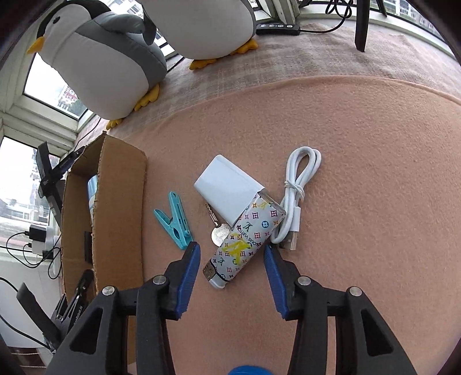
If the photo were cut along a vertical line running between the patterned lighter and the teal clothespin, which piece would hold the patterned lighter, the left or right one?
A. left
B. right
B.
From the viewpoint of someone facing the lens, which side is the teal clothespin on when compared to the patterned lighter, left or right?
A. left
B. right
B.
